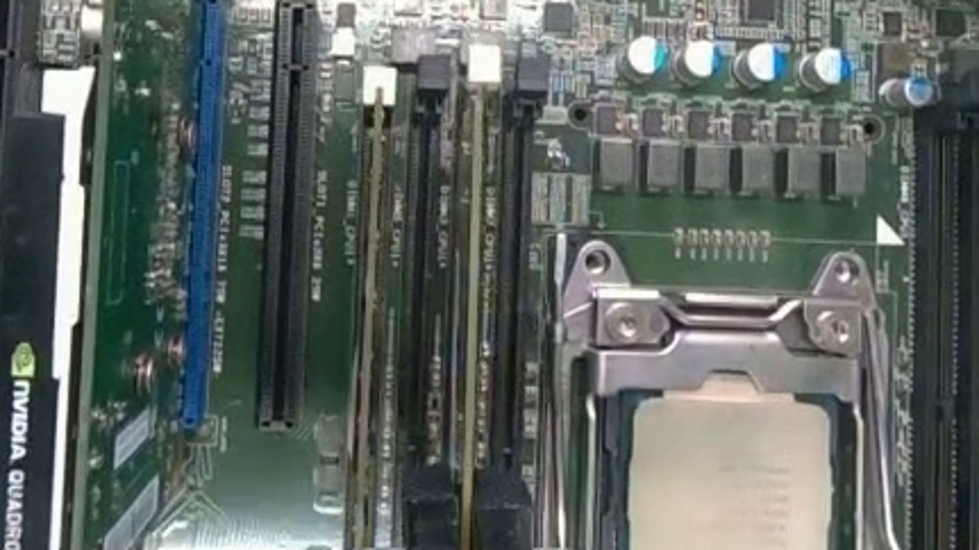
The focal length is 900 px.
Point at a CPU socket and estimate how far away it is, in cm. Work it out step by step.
Location: (728, 478)
Edges: (563, 425), (891, 443)
Apparent size = √((891 − 563)² + (443 − 425)²) = 328 px
Real size ≈ 7.2 cm
Depth = focal length × real size / apparent size = 900 × 7.2 / 328 = 19.8 cm
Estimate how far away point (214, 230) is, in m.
0.194
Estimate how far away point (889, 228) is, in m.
0.200
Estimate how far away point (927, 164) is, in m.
0.198
